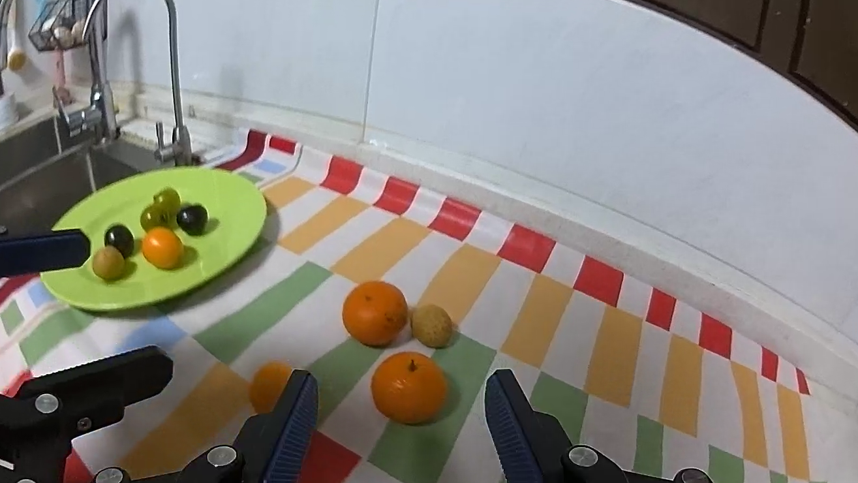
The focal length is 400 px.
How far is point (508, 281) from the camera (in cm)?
32.7
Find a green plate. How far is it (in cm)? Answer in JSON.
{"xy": [226, 207], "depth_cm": 34.6}
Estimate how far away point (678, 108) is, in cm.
25.5
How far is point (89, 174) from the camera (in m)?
0.552
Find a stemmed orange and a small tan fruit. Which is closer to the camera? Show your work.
Stemmed orange: at (409, 386), depth ~ 19.8 cm
Small tan fruit: at (432, 324), depth ~ 25.1 cm
Depths: 19.8 < 25.1
Closer: stemmed orange
